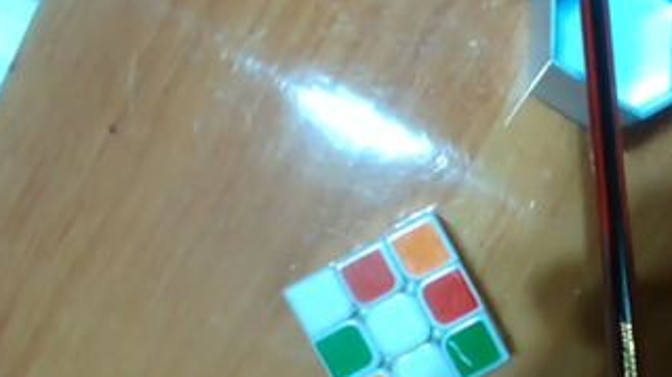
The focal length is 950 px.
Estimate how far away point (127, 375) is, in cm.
36.1
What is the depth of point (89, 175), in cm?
35.3
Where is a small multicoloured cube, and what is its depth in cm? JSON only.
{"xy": [390, 312], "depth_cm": 30.6}
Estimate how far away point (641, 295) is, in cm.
36.5
